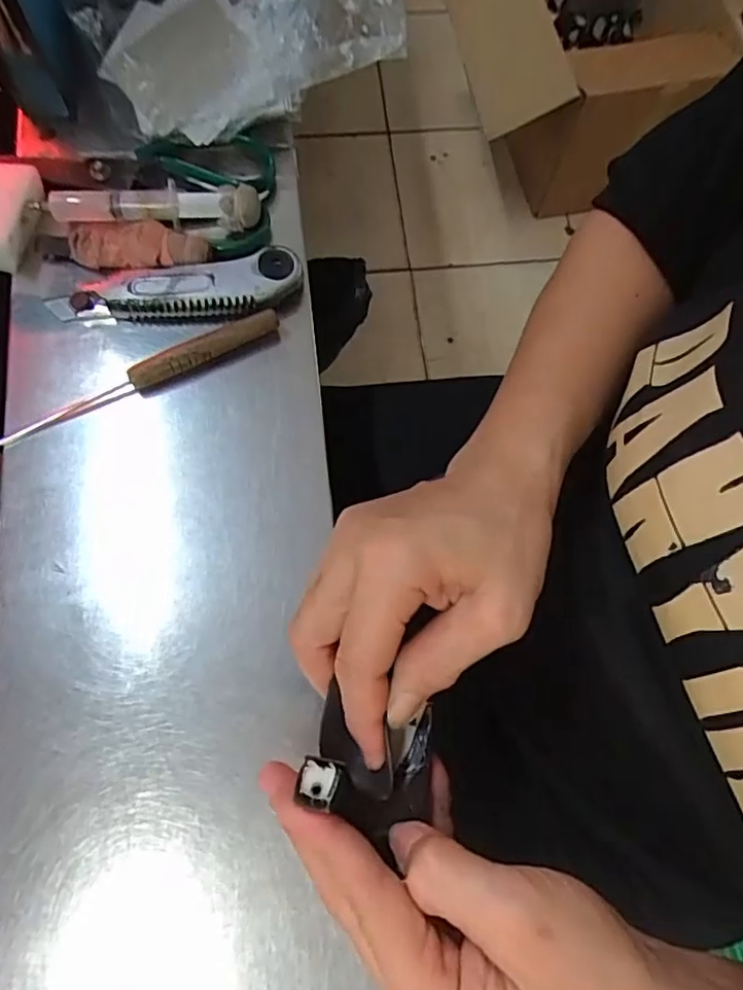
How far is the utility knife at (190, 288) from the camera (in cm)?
39.4
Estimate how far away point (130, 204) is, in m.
0.39
